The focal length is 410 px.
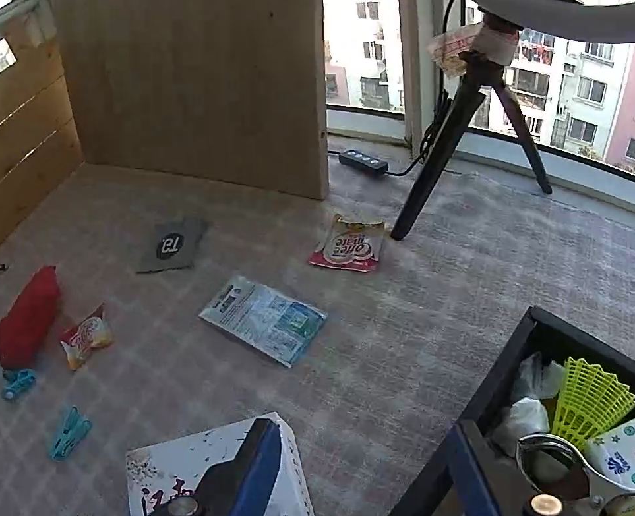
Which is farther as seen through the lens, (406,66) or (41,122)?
(41,122)

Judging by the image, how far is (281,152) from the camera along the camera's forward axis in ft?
1.42

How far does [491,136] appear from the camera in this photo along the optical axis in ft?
1.47

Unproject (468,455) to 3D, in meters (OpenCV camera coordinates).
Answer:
(0.036, 0.047, 0.084)

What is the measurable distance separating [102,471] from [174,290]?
0.19m

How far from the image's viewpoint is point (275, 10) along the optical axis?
340mm

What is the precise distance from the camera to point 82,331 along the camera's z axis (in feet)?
1.24

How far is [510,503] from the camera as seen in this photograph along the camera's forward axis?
64 millimetres

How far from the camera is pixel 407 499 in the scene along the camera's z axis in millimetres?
183

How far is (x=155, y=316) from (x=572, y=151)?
19.30 inches

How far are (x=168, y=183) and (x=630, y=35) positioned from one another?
54.5cm

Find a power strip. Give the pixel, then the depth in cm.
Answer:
(362,161), 45.8 cm

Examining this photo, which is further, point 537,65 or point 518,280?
point 537,65

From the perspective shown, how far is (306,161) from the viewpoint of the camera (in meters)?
0.42

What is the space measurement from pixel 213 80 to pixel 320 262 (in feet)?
0.82

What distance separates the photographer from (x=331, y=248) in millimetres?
385

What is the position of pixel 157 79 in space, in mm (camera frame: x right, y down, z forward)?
(-212, -240, 470)

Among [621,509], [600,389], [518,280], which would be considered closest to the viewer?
[621,509]
